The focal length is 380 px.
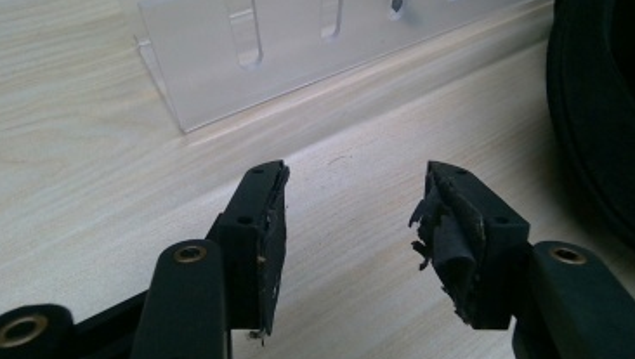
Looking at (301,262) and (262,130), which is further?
(262,130)

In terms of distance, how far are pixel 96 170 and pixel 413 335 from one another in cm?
14.9

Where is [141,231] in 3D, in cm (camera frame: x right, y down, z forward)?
(-7.1, 2.1, 15.3)

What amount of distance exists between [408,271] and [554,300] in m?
0.096

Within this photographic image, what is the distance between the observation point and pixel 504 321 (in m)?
0.080

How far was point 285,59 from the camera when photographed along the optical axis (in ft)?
0.562

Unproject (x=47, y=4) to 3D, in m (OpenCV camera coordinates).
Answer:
(-0.151, -0.098, 0.211)

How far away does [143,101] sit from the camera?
0.606ft

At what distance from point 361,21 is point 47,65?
159mm

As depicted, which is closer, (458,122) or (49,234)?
(49,234)

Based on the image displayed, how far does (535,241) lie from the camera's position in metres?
0.166

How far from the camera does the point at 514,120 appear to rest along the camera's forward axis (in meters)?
0.199

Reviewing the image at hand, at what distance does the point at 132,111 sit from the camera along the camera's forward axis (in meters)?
0.181

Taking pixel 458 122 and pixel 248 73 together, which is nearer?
pixel 248 73

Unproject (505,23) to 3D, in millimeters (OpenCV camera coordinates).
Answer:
(121, -101, 238)

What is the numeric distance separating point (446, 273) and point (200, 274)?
2.17 inches

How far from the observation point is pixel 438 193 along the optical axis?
102 millimetres

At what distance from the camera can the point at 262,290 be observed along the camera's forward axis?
0.259ft

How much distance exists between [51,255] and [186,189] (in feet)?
0.180

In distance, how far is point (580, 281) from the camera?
6.2cm
